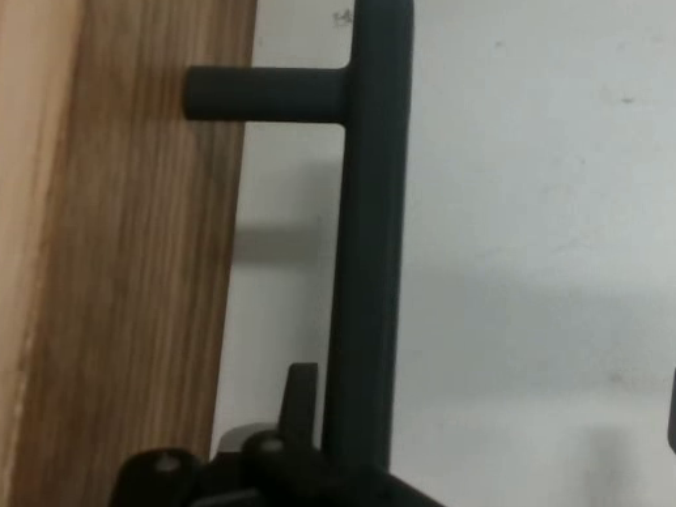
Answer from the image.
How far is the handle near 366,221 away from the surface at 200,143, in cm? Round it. 7 cm
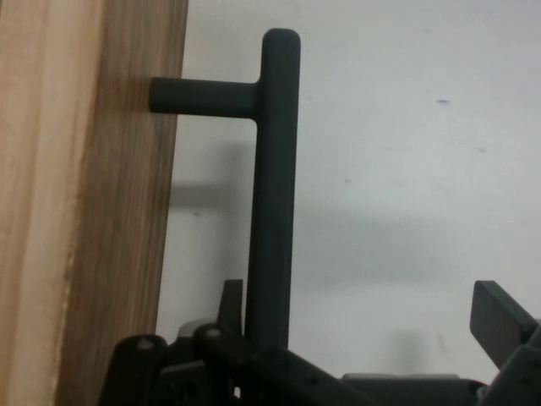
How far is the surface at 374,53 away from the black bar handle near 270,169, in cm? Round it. 14 cm
